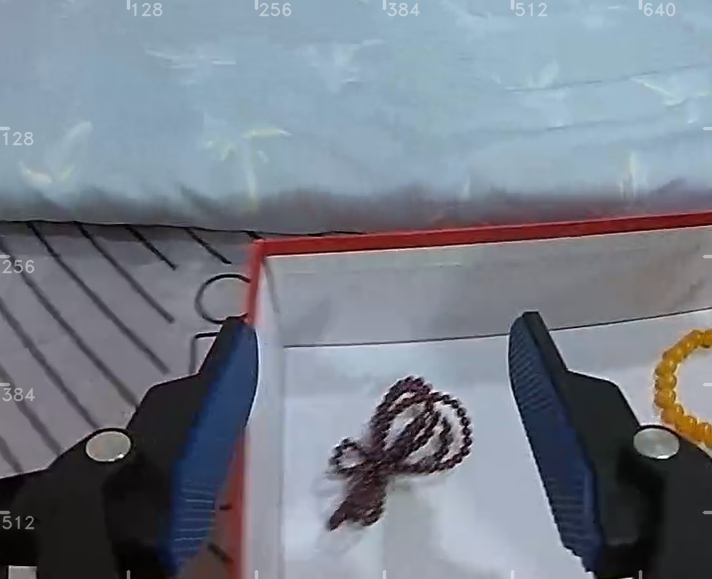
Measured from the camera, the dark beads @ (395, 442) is 208 mm away.
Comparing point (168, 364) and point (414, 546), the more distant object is point (168, 364).
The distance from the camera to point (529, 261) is 210 mm.
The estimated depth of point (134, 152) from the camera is 258 mm.
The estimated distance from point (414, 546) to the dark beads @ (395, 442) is 38 mm.
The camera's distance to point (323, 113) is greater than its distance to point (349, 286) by 61 mm.
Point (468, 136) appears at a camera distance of 267 mm.
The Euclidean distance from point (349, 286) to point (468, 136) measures 101 mm.
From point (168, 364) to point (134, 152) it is 96 mm.
